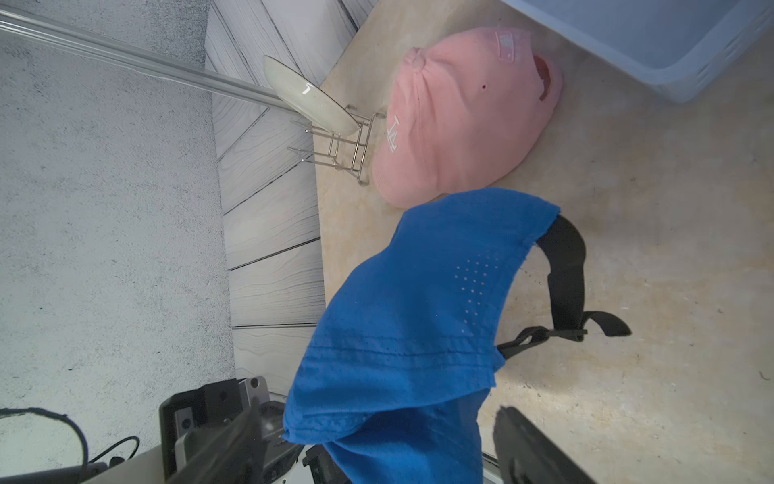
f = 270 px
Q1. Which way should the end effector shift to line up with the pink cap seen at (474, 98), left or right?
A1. I'd say right.

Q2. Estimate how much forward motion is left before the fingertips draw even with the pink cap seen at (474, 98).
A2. 9.0 in ahead.

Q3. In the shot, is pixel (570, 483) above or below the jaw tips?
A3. Pixel (570, 483) appears below the jaw tips in the shot.

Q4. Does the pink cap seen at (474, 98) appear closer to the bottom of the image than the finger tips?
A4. No.

